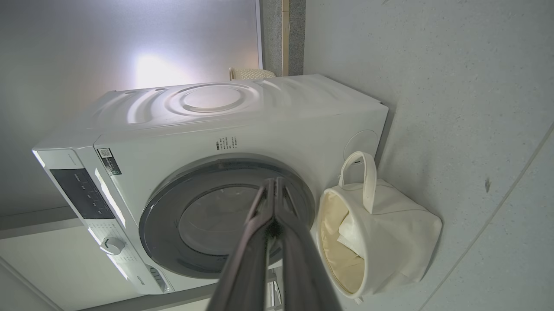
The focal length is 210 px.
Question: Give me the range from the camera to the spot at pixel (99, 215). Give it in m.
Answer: I'd estimate 0.507 meters.

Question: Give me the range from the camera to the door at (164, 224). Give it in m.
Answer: I'd estimate 0.550 meters.

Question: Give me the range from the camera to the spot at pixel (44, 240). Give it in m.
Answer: I'd estimate 1.328 meters.

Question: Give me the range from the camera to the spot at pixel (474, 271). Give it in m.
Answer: I'd estimate 0.424 meters.

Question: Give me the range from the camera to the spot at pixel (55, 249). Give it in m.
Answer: I'd estimate 1.391 meters.

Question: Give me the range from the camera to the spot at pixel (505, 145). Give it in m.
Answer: I'd estimate 0.351 meters.

